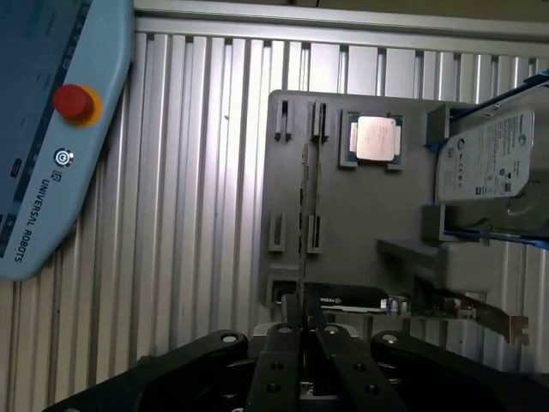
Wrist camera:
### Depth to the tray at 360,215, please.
Looks like 339 millimetres.

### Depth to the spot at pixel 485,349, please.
Looks like 348 millimetres.

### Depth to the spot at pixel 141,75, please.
Looks like 344 millimetres.

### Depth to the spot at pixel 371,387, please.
Looks like 76 millimetres.

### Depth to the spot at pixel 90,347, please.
Looks like 342 millimetres.

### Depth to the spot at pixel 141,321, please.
Looks like 342 millimetres.

